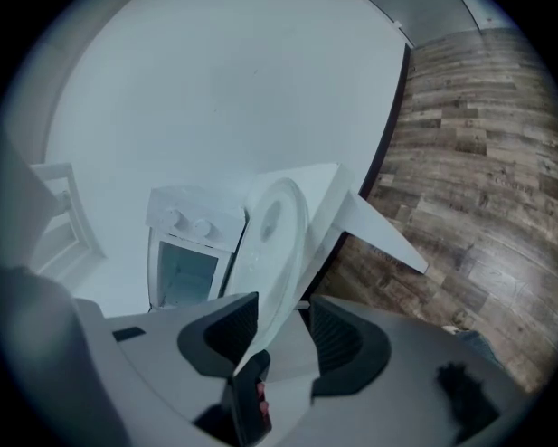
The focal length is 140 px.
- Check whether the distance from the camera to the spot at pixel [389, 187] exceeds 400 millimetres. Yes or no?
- yes
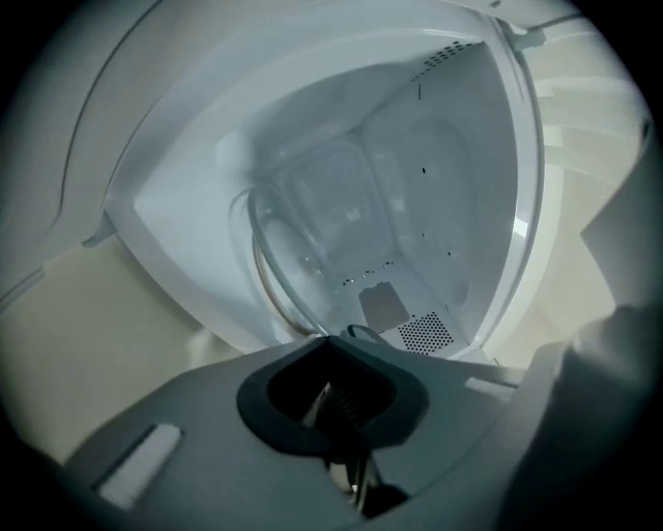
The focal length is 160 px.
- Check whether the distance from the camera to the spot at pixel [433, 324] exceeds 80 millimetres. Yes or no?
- yes
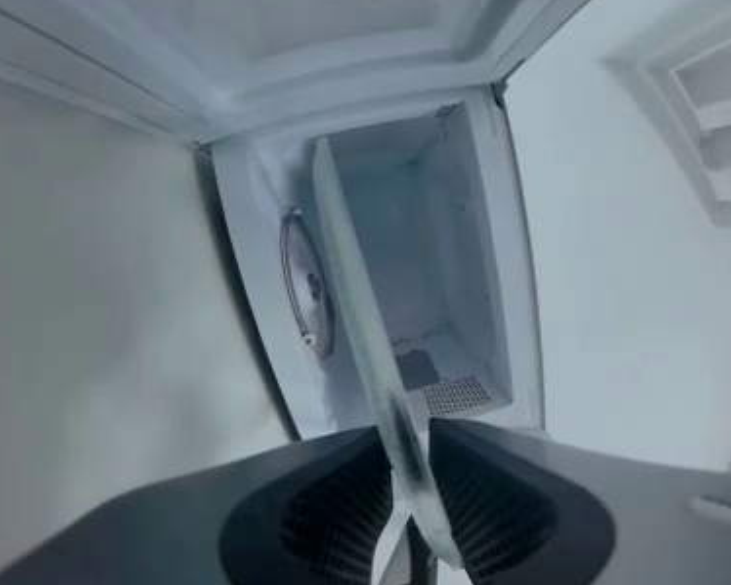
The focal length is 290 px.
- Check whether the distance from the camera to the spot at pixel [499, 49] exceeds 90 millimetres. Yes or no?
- yes
